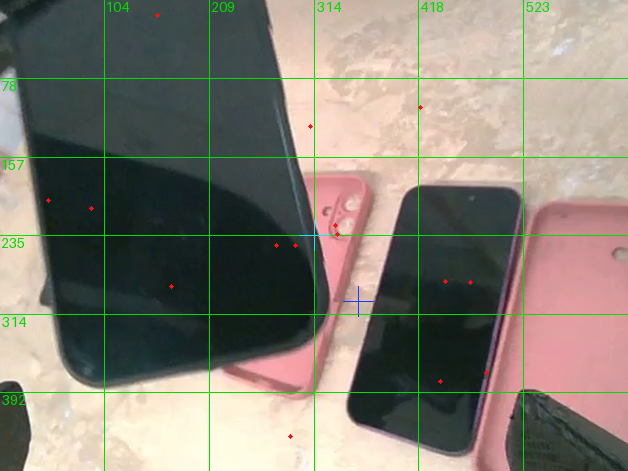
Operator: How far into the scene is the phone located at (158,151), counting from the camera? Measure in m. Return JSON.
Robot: {"value_m": 0.142}
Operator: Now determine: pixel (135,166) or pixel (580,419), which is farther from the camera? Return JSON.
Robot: {"value": "pixel (135,166)"}
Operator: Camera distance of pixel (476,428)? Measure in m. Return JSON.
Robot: {"value_m": 0.272}
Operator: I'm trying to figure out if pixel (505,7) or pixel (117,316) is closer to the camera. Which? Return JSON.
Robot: {"value": "pixel (117,316)"}
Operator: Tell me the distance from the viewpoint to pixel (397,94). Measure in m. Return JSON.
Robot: {"value_m": 0.398}
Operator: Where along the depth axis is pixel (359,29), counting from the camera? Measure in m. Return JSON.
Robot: {"value_m": 0.448}
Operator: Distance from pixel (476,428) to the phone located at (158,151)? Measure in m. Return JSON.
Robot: {"value_m": 0.211}
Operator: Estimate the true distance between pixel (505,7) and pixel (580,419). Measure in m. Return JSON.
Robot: {"value_m": 0.364}
